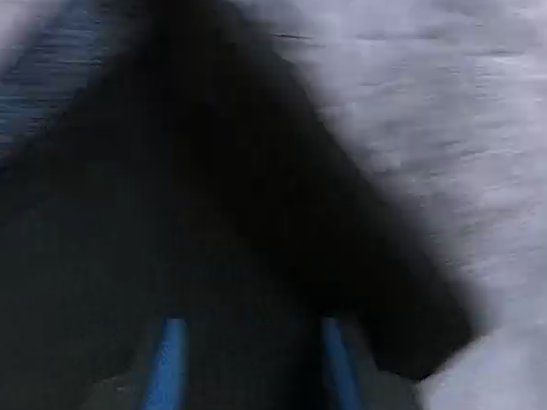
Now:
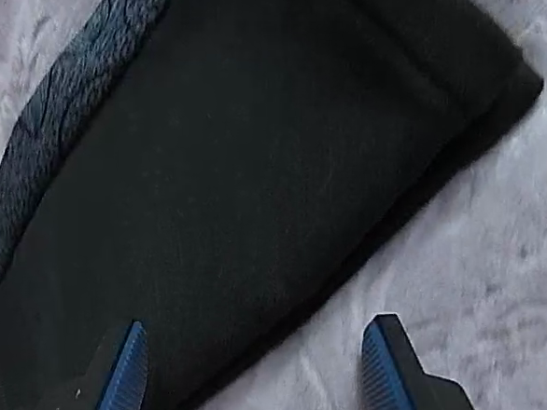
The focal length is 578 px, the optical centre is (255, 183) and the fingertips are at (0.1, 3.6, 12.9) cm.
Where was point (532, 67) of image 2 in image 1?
[466, 309]
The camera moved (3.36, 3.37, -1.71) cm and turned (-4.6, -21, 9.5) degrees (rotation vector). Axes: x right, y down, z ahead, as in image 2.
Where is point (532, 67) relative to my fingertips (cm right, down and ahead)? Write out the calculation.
Match in image 1: (466, 309)
Lens distortion: large, but it has little effect on this depth
Corrected for the turn = (466, 309) rotated by (4.6, 21, -9.5) degrees = (773, 221)
Shift in x = 773 - 532 = 241 px
Pixels from centre = 773 - 255 = 518 px
Depth = (focal length * move right - pixels from centre * move ahead) / shift = (578 * 3.36 - 518 * (-1.71)) / 241 = (1942.08 - (-885.78)) / 241 = 2827.86 / 241 = 11.7 cm
Right of the camera: about 6.2 cm
Down from the camera: about -2.6 cm
From the fingertips = (right, down, depth) - fingertips = (6.2, -2.6, 11.7) - (0.1, 3.6, 12.9) = (6.1, -6.2, -1.2) cm
Between the fingers? no
